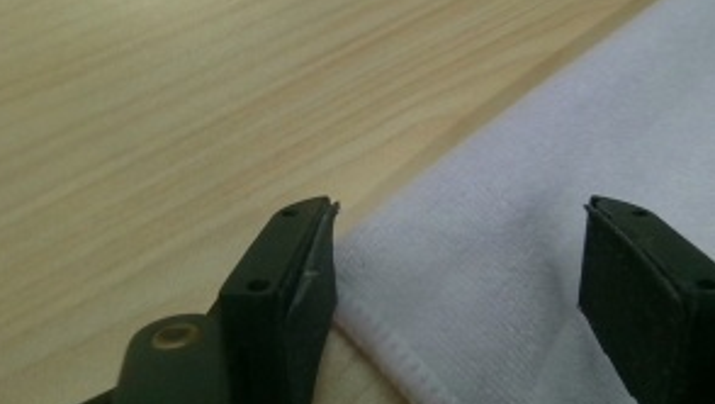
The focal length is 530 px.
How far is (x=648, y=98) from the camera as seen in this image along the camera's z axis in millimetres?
143

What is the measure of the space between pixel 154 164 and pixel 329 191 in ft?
0.132

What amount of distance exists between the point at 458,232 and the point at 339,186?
1.40 inches

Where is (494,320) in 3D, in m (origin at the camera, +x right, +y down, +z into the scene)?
(0.025, 0.021, 0.094)

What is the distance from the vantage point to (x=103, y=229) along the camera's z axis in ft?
0.386

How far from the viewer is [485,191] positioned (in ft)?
0.360

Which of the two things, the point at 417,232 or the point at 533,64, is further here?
the point at 533,64

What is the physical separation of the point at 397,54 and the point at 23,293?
0.338 feet

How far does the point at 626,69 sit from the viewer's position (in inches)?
5.78

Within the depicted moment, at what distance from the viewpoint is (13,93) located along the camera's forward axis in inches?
5.13

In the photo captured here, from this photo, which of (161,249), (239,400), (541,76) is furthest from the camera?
(541,76)

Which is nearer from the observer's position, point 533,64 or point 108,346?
point 108,346

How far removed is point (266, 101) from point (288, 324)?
0.253ft

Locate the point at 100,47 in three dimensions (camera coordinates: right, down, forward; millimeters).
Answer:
(-63, -39, 138)

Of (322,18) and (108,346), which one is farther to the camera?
(322,18)

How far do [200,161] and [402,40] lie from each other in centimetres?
6.5

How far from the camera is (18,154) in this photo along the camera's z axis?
0.406 ft

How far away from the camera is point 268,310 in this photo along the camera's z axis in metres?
0.070

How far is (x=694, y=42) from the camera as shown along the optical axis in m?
0.159

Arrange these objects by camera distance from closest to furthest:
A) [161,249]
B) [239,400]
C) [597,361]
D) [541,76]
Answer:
[239,400]
[597,361]
[161,249]
[541,76]

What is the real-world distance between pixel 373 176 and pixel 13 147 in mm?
80

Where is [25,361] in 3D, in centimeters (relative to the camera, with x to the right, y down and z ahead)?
(-6.2, 3.0, 10.5)

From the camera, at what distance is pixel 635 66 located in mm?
149
